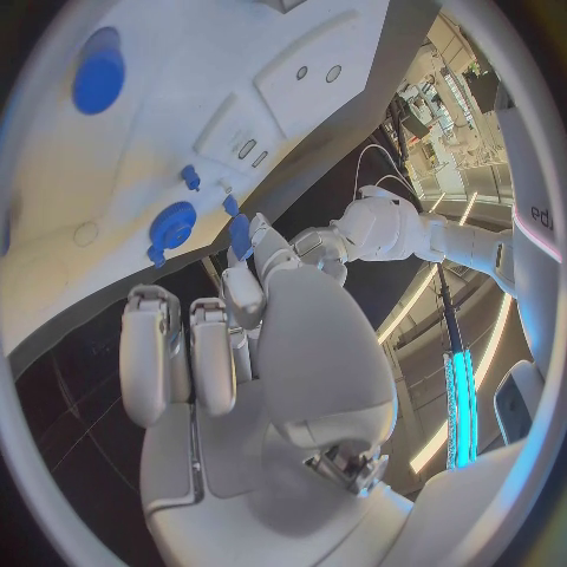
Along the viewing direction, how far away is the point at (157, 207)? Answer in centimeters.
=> about 12.5 centimeters
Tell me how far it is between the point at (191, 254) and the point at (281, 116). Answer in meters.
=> about 0.261 meters
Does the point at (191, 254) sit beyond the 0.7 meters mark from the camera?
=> no
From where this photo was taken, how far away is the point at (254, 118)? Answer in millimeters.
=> about 118 millimeters
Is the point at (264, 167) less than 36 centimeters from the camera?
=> yes
